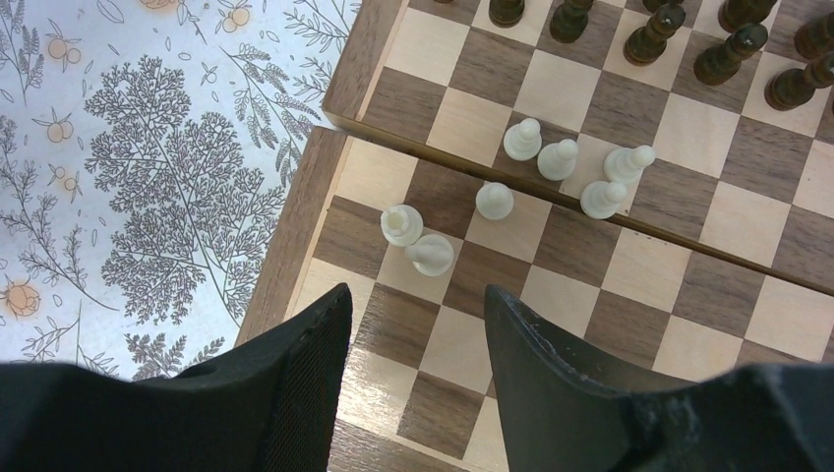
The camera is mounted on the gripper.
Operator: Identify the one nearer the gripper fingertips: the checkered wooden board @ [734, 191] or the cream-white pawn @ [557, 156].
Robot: the cream-white pawn
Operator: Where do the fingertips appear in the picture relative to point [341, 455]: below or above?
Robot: above
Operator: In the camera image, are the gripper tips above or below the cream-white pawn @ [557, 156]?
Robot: below
